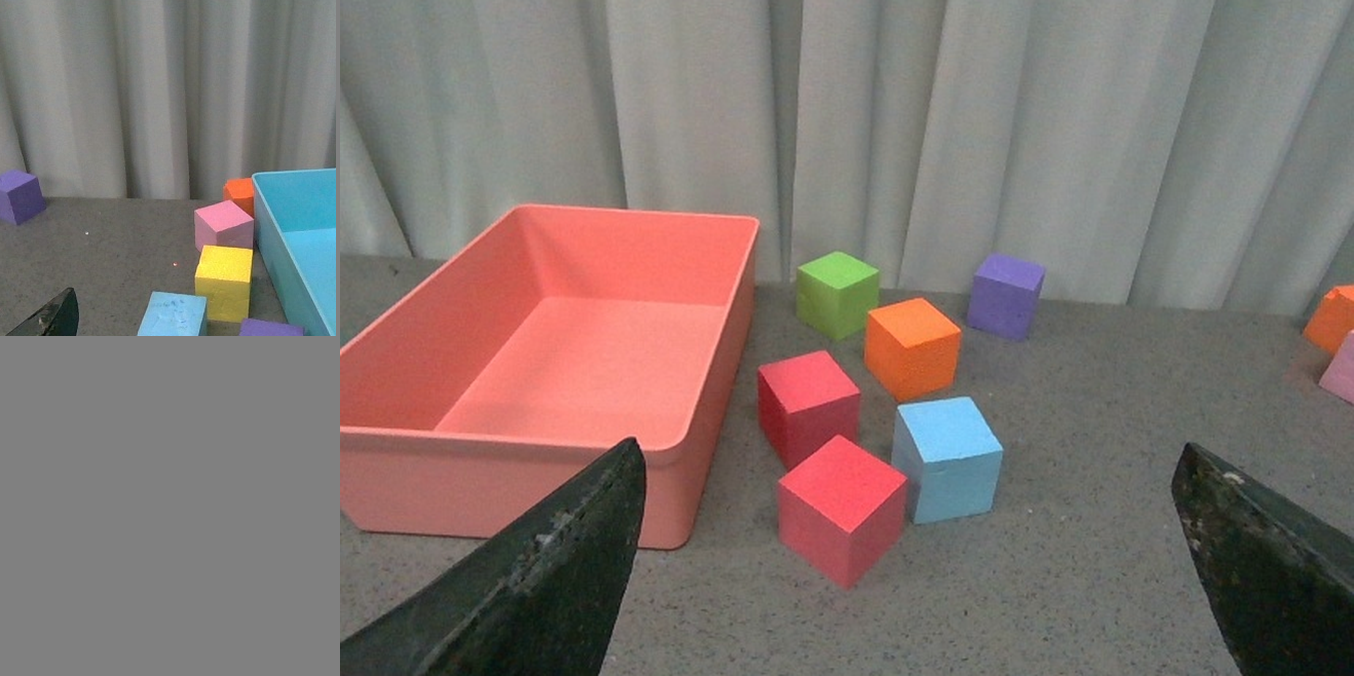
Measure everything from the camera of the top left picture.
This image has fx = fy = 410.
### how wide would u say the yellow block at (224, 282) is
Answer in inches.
2.4 inches

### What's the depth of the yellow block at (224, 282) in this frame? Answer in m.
Somewhere near 0.432 metres.

